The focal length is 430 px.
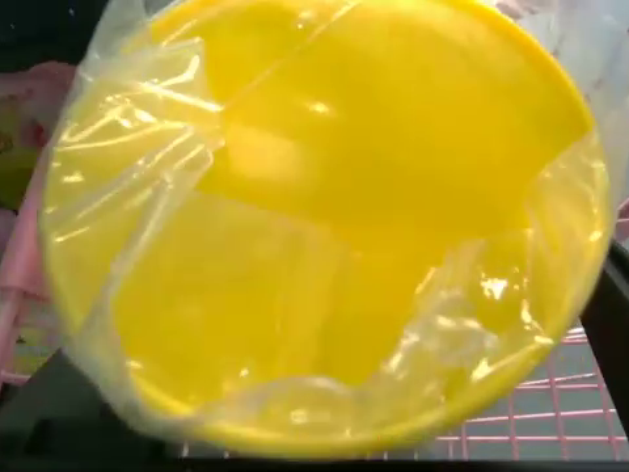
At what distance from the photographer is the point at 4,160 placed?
30.8cm

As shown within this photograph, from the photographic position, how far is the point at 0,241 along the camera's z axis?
23.7cm

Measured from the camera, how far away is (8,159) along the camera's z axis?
0.307 meters

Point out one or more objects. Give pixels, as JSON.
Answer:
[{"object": "yellow lid", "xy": [325, 210]}]

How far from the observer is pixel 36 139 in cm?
29.9

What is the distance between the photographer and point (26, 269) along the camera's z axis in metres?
0.188
